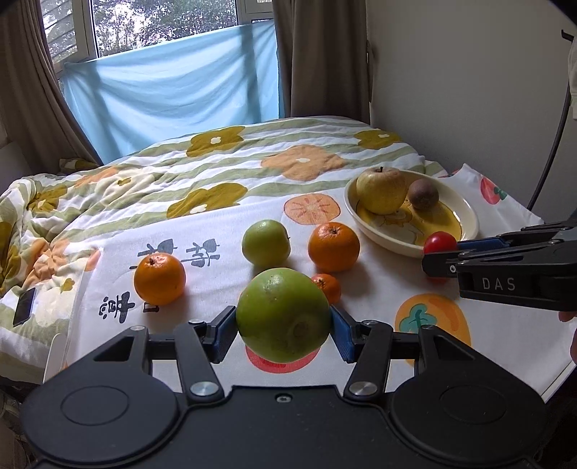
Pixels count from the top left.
Query: the green apple @ [283, 313] how wide
Result: 4.6 centimetres
Query: Distance from camera: which is greater, the green apple @ [283, 313] or the cream plate?
Result: The cream plate
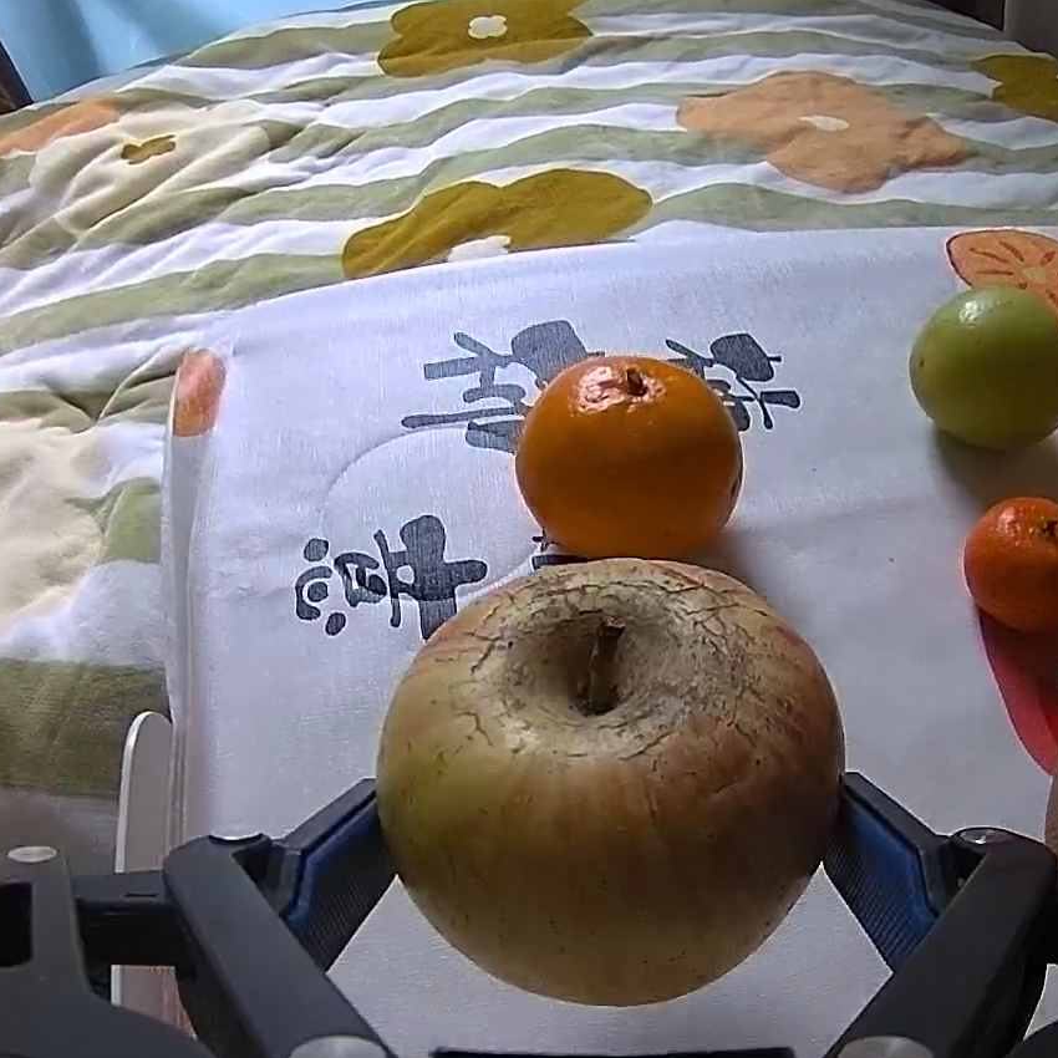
Query: the apple @ [610, 756] how wide
Result: 6.3 centimetres
